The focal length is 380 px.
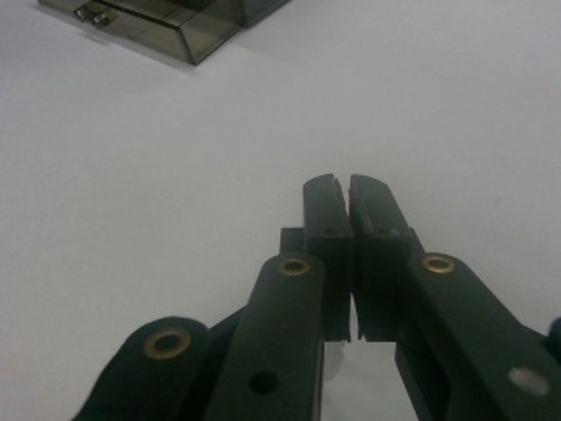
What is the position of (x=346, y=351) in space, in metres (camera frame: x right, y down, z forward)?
(0.027, 0.057, 0.152)

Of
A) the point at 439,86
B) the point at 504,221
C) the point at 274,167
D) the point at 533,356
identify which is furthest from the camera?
the point at 439,86

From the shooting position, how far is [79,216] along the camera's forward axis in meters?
0.218

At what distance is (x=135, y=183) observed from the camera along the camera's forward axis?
22.8cm

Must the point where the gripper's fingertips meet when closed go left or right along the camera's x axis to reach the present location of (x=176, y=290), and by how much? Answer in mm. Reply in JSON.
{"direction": "left", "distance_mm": 67}

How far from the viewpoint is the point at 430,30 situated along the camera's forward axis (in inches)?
11.20

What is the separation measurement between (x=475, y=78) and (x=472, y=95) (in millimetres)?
19

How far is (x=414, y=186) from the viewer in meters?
0.198

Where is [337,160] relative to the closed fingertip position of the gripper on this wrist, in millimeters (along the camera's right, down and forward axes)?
(14, -35, 106)

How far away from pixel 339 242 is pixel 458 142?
6.57 inches

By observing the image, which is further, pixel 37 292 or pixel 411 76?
pixel 411 76

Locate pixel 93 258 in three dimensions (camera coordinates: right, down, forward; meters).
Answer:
(-0.093, 0.024, 0.199)

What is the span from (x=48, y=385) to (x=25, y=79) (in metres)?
0.253

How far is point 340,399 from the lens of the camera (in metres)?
0.142

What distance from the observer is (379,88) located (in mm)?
251

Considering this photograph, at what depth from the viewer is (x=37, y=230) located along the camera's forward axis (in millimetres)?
216

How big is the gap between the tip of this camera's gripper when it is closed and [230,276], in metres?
0.085

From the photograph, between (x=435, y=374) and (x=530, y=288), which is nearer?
(x=435, y=374)

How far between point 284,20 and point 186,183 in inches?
7.26

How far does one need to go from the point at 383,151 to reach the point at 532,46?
0.496ft

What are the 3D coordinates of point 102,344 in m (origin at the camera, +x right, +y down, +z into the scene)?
(-0.076, 0.058, 0.170)

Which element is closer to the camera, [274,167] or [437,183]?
[437,183]

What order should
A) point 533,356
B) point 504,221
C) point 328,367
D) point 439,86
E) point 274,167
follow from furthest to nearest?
1. point 439,86
2. point 274,167
3. point 504,221
4. point 328,367
5. point 533,356

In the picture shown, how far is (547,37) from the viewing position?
259mm

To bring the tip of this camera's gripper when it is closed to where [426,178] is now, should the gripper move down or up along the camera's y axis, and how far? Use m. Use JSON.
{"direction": "up", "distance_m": 0.024}

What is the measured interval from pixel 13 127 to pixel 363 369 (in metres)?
0.278

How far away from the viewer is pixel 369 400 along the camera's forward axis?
0.140 m
